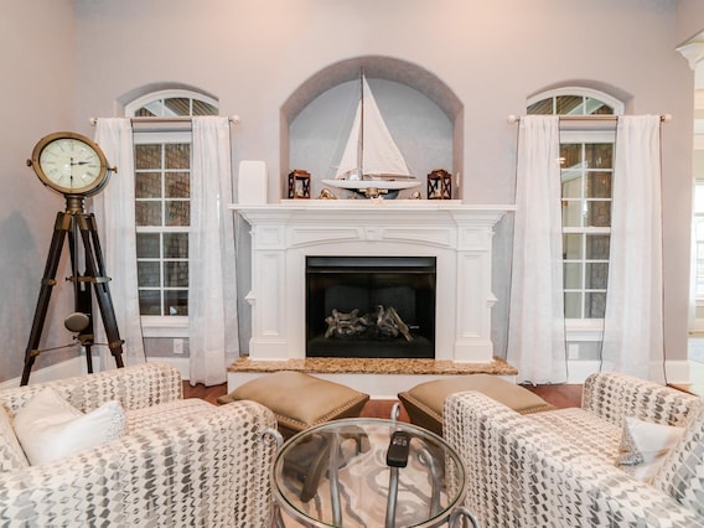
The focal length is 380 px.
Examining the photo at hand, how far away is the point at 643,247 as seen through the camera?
9.58ft

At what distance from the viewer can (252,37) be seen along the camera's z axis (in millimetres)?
3094

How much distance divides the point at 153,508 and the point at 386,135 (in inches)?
106

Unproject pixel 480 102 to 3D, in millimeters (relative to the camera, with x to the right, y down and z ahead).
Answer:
(1043, -1313, 3061)

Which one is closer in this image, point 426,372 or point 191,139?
point 426,372

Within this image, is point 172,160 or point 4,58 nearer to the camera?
point 4,58

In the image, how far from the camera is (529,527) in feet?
3.31

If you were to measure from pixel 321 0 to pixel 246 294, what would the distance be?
247 centimetres

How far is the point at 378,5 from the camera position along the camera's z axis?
305 centimetres

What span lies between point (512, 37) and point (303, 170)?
2022 mm

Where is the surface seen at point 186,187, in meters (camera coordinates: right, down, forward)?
(-1.46, -0.68, 3.38)

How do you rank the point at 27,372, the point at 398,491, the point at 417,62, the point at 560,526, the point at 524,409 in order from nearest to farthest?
the point at 560,526
the point at 398,491
the point at 524,409
the point at 27,372
the point at 417,62

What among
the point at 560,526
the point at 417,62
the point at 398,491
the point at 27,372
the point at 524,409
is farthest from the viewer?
the point at 417,62

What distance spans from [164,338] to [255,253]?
1189 millimetres

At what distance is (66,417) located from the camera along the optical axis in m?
1.07

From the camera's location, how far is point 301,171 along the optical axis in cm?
318

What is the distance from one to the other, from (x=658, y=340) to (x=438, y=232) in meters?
1.98

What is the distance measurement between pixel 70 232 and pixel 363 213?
1991mm

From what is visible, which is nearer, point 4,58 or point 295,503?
point 295,503

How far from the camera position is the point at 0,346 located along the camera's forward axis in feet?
8.53

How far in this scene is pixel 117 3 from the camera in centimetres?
317

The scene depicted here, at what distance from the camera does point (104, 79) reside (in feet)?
10.5

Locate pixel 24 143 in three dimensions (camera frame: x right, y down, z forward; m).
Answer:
(-2.36, -0.87, 2.77)
